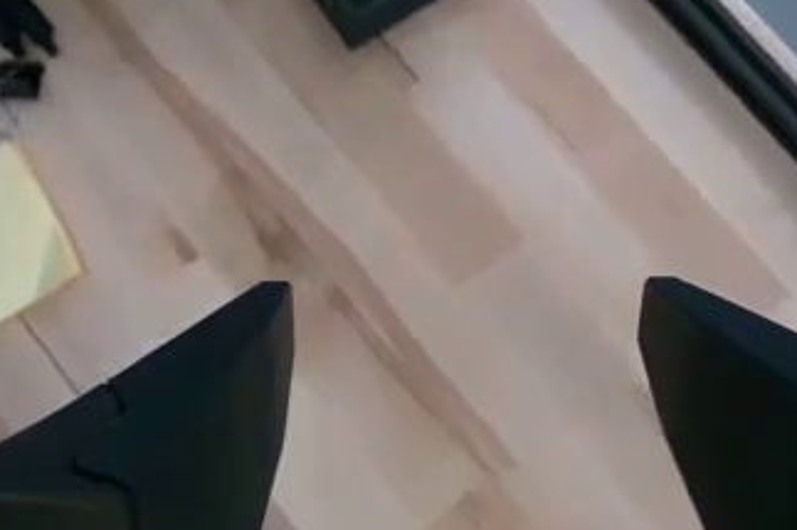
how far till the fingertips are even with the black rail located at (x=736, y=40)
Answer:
About 324 millimetres.
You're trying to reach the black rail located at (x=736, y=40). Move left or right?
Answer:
The black rail located at (x=736, y=40)? right.
